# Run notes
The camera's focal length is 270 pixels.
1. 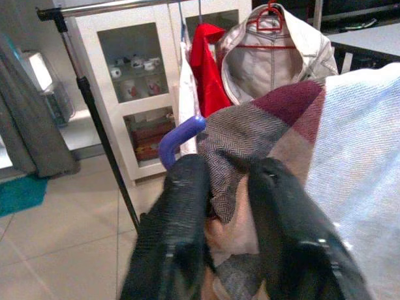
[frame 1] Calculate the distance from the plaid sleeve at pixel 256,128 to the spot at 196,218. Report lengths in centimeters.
5.2

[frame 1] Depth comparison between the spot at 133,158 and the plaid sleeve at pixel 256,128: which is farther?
spot at 133,158

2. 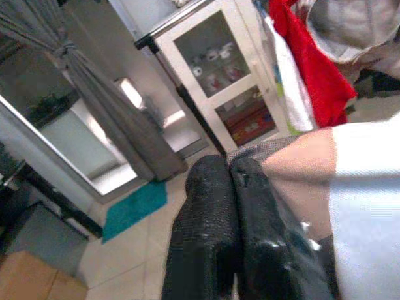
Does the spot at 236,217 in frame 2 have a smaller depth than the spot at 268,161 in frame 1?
yep

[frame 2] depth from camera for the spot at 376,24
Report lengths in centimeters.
69.2

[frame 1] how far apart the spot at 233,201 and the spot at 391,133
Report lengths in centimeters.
6.6

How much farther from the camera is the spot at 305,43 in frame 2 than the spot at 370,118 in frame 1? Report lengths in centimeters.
45.3

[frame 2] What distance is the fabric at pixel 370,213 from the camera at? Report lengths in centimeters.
7.6

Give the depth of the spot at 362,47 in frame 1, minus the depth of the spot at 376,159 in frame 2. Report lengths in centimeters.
65.2

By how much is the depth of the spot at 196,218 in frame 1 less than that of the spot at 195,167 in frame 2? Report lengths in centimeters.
2.1

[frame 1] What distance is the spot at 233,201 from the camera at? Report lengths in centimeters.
10.1

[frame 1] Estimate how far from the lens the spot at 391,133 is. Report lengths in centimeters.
9.9

